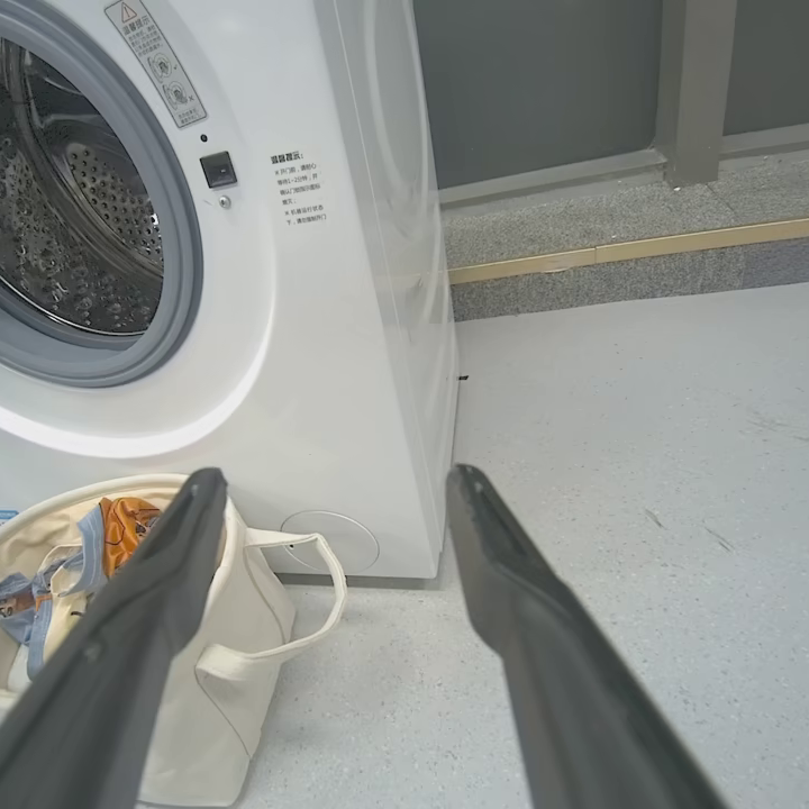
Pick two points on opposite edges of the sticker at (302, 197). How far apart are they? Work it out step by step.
True size ≈ 4.8 cm
Edge pixels: (292, 151), (308, 223)
Size in pixels = √((308 − 292)² + (223 − 151)²) = 74 px
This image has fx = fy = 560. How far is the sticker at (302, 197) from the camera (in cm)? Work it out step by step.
Distance from the camera = focal length × true size / size in pixels = 560 × 4.8 / 74 = 36.3 cm
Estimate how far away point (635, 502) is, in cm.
65.7
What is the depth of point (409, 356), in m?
0.51
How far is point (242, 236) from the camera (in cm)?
43.2
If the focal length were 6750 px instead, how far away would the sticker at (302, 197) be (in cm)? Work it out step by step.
Distance from the camera = focal length × true size / size in pixels = 6750 × 4.8 / 74 = 437.8 cm
